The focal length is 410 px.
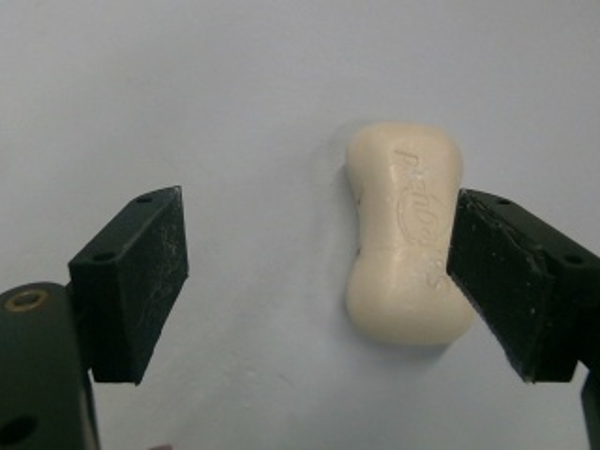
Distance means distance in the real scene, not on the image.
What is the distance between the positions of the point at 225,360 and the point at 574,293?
130mm

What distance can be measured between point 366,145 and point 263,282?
0.239ft

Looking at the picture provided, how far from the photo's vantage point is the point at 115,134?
0.186 m

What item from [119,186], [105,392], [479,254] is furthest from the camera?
[119,186]

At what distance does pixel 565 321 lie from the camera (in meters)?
0.073

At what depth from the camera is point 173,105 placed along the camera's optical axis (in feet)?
0.634

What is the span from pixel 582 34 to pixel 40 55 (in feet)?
0.955

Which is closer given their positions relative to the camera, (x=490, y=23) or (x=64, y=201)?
(x=64, y=201)

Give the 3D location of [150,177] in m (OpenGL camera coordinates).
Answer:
(-0.068, 0.022, -0.183)

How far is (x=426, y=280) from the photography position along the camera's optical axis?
15.1 cm

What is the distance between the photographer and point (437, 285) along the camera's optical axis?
151 mm

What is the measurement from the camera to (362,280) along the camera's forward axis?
0.516 ft

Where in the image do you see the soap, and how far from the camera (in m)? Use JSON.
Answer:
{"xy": [402, 233], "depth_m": 0.156}

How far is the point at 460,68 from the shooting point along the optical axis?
21.8 centimetres

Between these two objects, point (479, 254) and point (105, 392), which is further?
point (105, 392)

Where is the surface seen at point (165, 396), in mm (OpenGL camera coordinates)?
(-53, -68, -159)

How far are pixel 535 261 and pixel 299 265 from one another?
0.113 meters

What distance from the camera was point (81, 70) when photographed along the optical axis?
19.3cm
